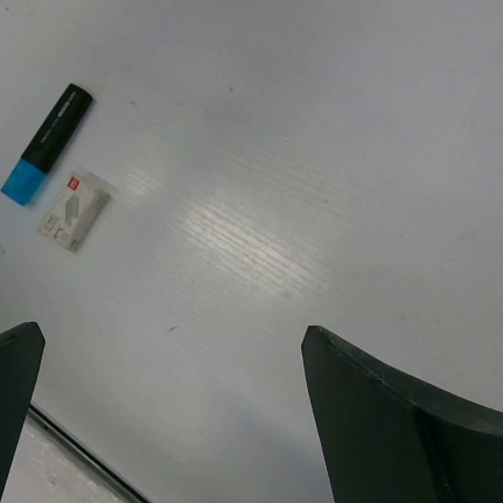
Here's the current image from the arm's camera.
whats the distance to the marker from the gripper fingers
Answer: 26.8 centimeters
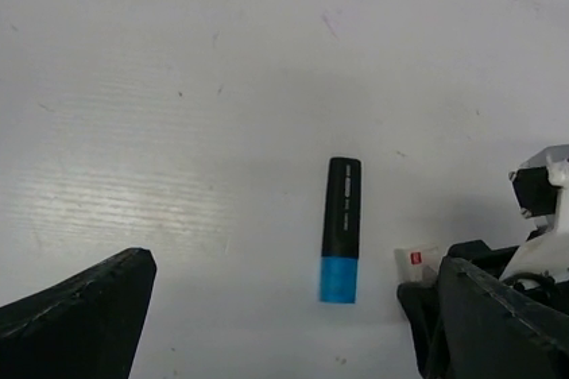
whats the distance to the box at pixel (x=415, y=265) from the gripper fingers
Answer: 26.4 centimeters
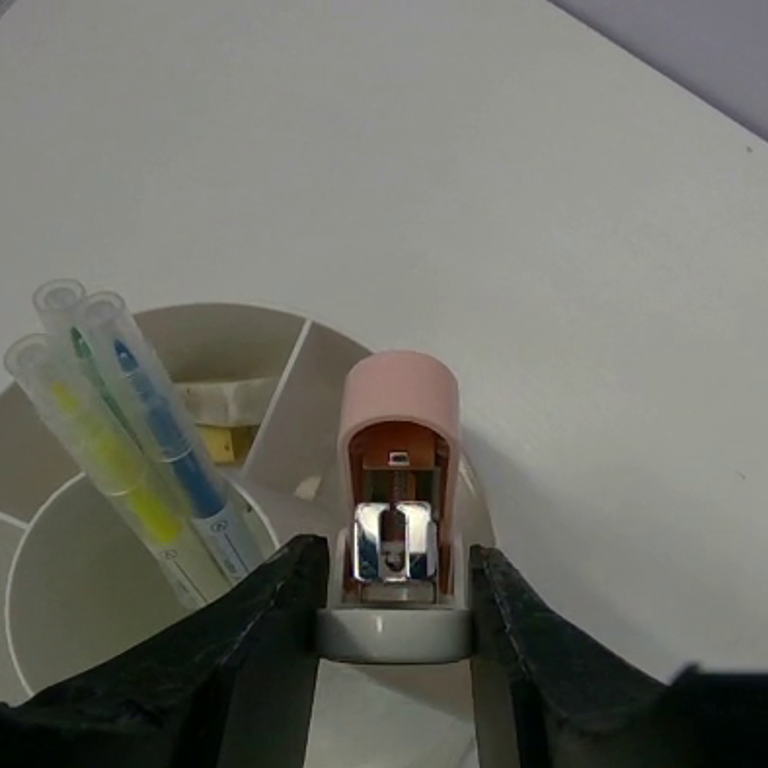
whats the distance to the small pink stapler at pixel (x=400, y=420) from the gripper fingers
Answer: 3.2 centimeters
